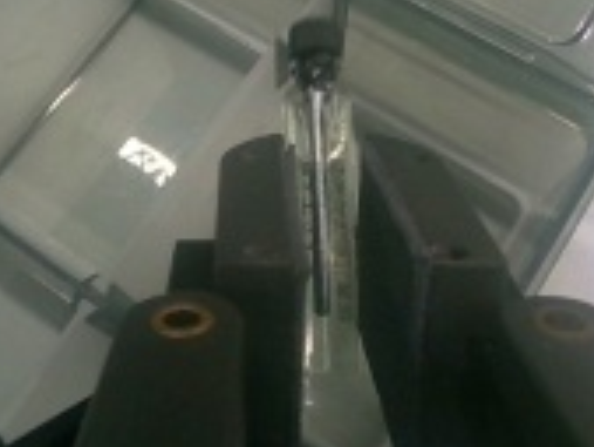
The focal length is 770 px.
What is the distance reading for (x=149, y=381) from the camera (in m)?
0.063

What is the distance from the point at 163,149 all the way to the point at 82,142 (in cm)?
1.7

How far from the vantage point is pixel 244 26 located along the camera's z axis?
0.538 ft

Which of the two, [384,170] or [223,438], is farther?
[384,170]

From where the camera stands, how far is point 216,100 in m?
0.160

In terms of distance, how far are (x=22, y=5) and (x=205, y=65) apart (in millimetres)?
42

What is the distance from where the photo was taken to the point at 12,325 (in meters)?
0.147

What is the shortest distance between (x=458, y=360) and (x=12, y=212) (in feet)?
0.346

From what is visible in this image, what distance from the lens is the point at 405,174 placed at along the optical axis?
0.303 ft

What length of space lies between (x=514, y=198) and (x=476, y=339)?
0.083m

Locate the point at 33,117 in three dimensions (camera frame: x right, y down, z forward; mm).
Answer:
(-55, -22, 155)

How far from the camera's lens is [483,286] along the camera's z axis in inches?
2.97

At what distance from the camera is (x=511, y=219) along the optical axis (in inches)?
5.93

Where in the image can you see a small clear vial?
[318,124]

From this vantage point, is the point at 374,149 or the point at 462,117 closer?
the point at 374,149

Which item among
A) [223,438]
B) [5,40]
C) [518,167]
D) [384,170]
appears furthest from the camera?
[518,167]

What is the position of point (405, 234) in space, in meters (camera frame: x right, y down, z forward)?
(0.011, 0.001, 0.081)

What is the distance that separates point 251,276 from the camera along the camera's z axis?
76mm
